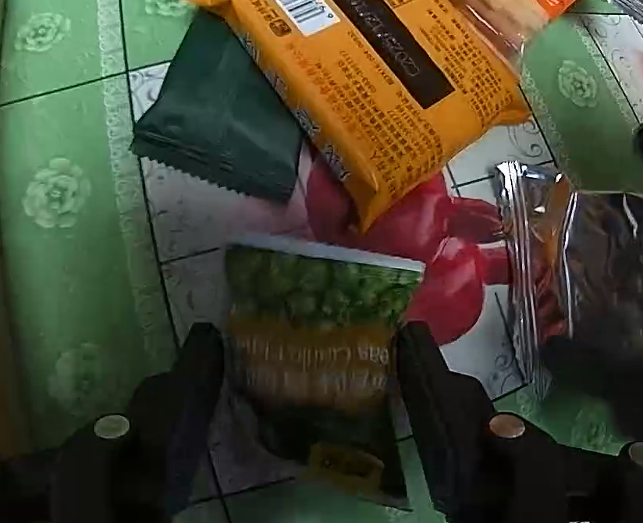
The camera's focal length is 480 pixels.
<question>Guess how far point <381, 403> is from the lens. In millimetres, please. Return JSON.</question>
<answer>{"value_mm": 109}</answer>
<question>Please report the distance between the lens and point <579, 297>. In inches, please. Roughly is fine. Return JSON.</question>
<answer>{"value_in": 5}</answer>
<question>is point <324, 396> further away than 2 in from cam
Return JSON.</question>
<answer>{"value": true}</answer>
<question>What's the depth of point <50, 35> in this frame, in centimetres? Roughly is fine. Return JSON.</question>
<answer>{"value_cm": 14}</answer>
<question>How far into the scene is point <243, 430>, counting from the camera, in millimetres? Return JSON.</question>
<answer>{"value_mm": 122}</answer>
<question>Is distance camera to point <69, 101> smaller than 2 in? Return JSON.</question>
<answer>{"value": false}</answer>
